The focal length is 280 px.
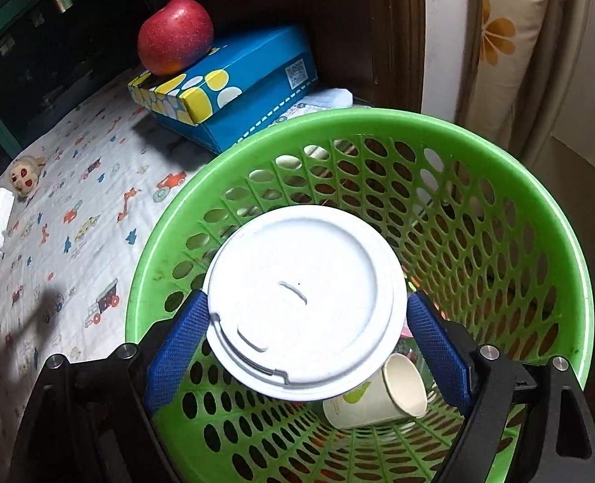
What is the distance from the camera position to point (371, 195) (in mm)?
249

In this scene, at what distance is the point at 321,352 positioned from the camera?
9.8cm

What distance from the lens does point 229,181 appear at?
0.634 feet

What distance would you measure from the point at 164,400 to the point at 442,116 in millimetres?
595

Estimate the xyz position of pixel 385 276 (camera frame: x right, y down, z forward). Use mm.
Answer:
(34, 14, 107)

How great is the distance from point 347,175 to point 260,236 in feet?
0.421

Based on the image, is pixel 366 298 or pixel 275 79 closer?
pixel 366 298

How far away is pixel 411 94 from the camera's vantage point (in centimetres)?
27.7

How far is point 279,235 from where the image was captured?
5.01 inches

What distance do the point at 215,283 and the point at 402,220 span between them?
0.672 feet

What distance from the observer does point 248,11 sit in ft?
0.887

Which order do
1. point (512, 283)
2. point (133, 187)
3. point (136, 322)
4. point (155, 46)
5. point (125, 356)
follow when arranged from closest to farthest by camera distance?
point (125, 356), point (136, 322), point (512, 283), point (155, 46), point (133, 187)

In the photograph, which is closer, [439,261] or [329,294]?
[329,294]

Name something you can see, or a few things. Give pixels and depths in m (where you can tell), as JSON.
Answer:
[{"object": "green basket", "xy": [571, 252]}, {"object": "small paper cup", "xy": [379, 393], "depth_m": 0.203}, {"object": "white lidded cup", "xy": [303, 302], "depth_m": 0.111}]

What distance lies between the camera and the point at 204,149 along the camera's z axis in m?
0.289

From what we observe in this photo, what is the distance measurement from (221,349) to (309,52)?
29.7cm

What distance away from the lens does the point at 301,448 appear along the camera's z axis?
0.167 metres

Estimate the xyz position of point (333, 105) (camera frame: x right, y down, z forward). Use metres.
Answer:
(0.035, -0.136, 0.258)
